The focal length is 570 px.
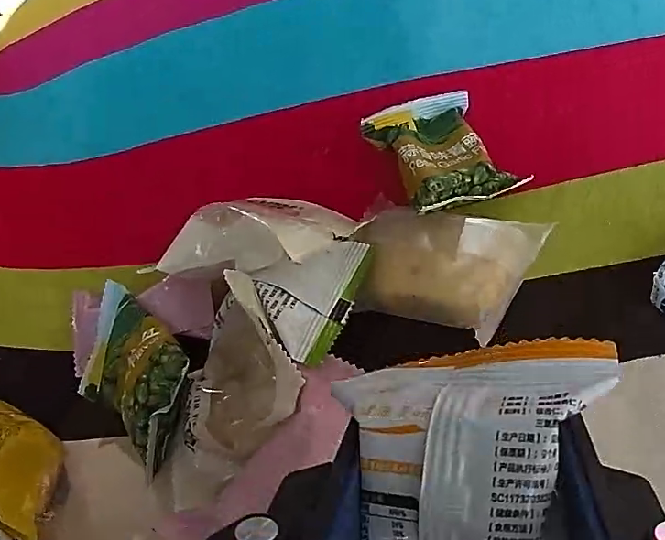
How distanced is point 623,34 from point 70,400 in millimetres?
310

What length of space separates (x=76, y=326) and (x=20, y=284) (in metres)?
0.05

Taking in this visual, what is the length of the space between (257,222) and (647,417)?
0.14 metres

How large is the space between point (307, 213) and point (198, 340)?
71mm

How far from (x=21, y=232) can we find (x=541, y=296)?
0.26m

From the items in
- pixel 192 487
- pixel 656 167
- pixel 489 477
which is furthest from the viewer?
pixel 656 167

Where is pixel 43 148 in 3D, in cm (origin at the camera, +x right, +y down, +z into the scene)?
(-17.8, -7.1, 30.4)

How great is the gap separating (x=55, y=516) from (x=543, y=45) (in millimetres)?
298

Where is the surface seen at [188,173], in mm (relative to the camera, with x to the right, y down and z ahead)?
(-74, -48, 278)

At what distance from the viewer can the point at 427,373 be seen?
11.2 cm

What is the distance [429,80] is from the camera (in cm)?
24.9

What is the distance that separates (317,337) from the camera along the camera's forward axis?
0.19 m

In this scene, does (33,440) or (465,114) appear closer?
(33,440)

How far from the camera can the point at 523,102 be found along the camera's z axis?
23.3cm

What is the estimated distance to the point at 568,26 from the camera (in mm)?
230

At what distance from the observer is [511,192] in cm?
22.3

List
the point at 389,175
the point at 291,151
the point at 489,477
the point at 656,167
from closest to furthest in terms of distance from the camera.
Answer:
the point at 489,477, the point at 656,167, the point at 389,175, the point at 291,151

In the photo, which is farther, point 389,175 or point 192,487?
point 389,175

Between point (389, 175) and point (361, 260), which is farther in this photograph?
point (389, 175)

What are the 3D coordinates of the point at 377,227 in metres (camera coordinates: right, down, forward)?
(0.018, -0.017, 0.221)

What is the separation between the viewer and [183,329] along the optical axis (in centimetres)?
22.6

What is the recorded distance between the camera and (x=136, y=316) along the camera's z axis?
216 millimetres

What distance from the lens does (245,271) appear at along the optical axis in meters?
0.20
